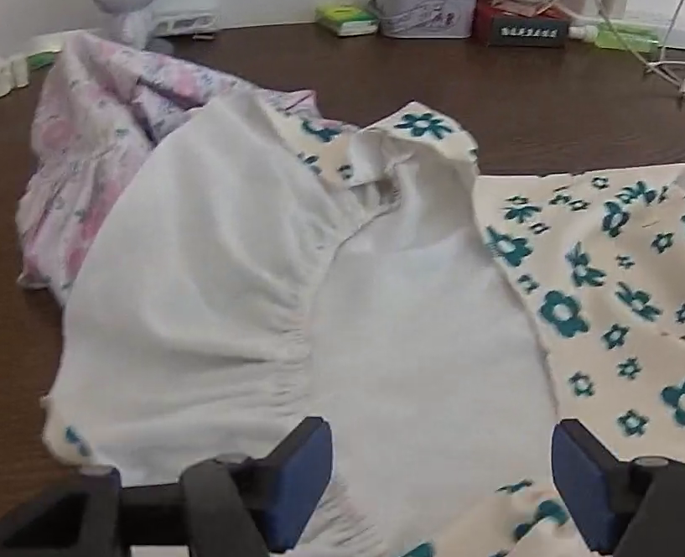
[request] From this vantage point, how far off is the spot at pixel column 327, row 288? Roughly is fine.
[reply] 34 centimeters
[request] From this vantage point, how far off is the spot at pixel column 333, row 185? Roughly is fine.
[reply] 37 centimeters
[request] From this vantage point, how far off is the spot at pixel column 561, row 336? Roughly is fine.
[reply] 31 centimeters
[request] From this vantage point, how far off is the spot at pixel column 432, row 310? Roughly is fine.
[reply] 33 centimeters
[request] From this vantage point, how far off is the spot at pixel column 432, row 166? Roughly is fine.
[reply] 37 centimeters
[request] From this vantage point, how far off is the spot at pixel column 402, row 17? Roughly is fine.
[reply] 65 centimeters
